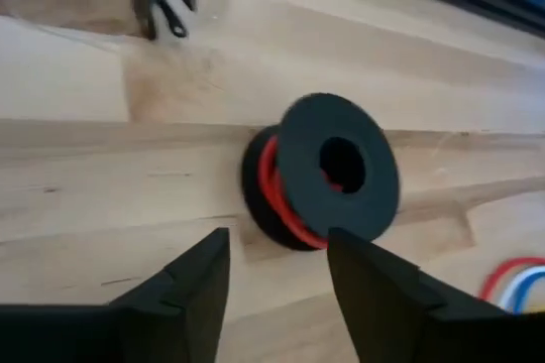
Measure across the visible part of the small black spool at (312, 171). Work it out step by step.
Real size: about 7.0 cm
Edges: (241, 184), (393, 158)
Apparent size = sqrt((393 - 241)^2 + (184 - 158)^2) = 154 px
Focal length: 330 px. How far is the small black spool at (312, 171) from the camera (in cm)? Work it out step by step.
Distance = focal length * real size / apparent size = 330 * 7.0 / 154 = 15.0 cm
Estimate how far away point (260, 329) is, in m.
0.140
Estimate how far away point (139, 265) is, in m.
0.125
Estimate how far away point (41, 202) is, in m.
0.116
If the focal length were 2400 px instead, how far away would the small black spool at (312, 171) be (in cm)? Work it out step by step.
Distance = focal length * real size / apparent size = 2400 * 7.0 / 154 = 109.1 cm
